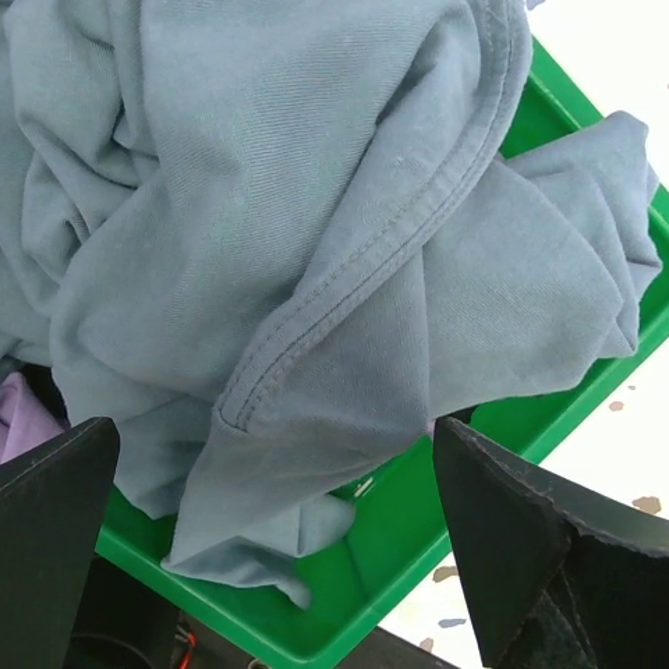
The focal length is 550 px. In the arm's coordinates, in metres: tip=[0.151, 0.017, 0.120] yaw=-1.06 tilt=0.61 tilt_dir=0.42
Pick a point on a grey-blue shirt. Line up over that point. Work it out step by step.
Grey-blue shirt: pixel (268, 209)
Spot straight below the gripper: (273, 428)
Error right in the image ≈ -0.001 m
Error up in the image ≈ 0.058 m
Image right, in the arm's axes = (cos(yaw), sin(yaw)) = (cos(-1.06), sin(-1.06)) = (0.489, -0.872)
Image up, in the arm's axes = (-sin(yaw), cos(yaw)) = (0.872, 0.489)
Move = error right * image right + error up * image up = -0.001 * (0.489, -0.872) + 0.058 * (0.872, 0.489) = (0.050, 0.029) m
New position = tip + move = (0.151, 0.017) + (0.050, 0.029) = (0.201, 0.046) m
Distance to move = sqrt(0.050^2 + 0.029^2) = 0.058 m
Lined up before the move (within 0.02 m)? 0.058 >= 0.02, so no
